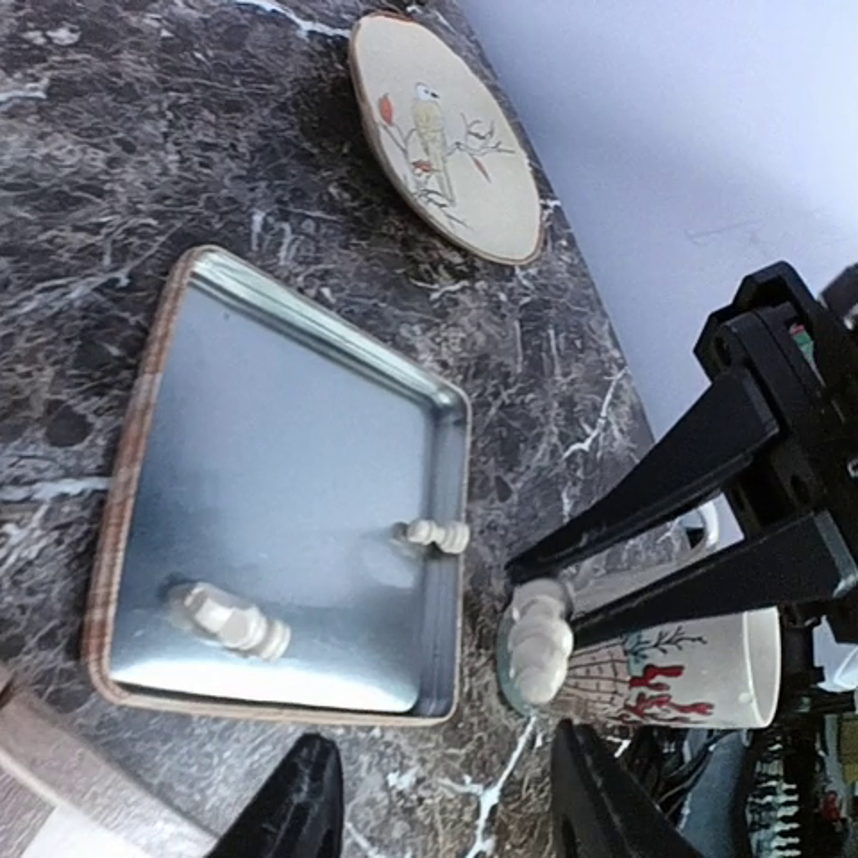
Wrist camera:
Operator: How long is a straight line from the fingertips to the bird-painted plate seen at (442, 138)?
Robot: 39.2 cm
Operator: The tray seen at (283, 438) is on the left or the right of the end effector?
Robot: Left
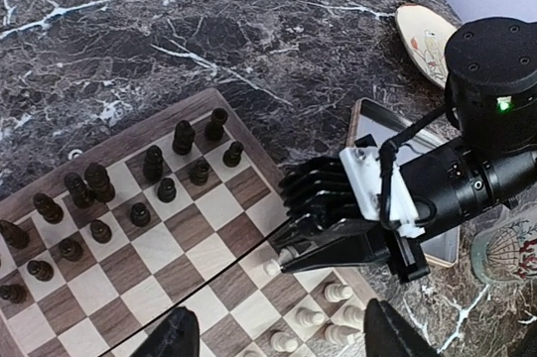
Operator: How long is a straight line from the fingertips to the board seen at (80, 322)?
Robot: 19.4 cm
